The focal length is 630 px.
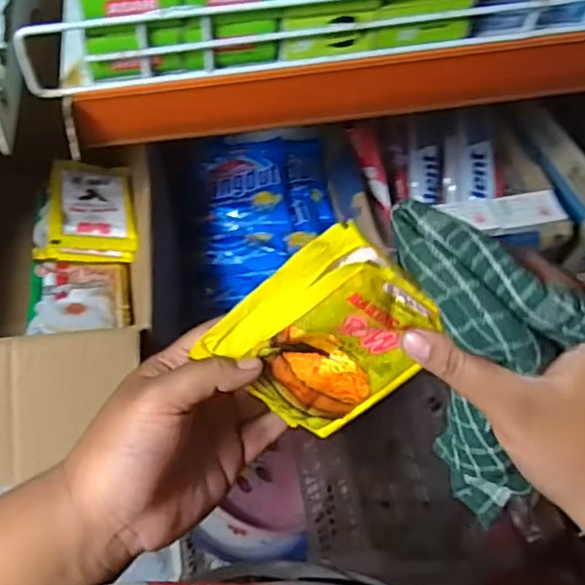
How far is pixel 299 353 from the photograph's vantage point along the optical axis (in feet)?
1.08

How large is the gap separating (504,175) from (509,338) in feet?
1.46

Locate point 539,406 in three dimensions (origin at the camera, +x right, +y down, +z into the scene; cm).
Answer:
(10.1, 4.6, 28.2)

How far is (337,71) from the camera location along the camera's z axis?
14.81 inches

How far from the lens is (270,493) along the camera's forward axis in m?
1.29

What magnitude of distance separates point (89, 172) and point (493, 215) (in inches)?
16.16

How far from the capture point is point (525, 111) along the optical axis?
0.64 m

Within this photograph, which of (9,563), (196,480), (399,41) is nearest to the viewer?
(9,563)

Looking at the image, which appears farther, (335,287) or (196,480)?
(196,480)

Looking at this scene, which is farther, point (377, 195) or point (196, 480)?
point (377, 195)

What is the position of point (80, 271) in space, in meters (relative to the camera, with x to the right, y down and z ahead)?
(-0.211, -0.021, 0.605)

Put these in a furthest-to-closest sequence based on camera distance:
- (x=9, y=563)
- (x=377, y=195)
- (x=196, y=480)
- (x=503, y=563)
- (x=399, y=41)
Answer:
(x=503, y=563) → (x=377, y=195) → (x=399, y=41) → (x=196, y=480) → (x=9, y=563)

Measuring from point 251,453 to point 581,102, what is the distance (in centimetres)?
54.1

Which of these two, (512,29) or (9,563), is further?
(512,29)

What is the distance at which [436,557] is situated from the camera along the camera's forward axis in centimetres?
124.7

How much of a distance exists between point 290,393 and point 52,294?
0.33 metres

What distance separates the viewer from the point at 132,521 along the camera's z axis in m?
0.30

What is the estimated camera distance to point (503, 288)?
0.27 metres

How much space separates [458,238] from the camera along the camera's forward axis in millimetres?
280

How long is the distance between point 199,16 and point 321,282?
0.528ft

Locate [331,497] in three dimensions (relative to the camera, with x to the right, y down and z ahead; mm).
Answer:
(61, 342, 1117)

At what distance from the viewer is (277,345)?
12.61 inches

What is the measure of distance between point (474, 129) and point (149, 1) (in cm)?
45.2
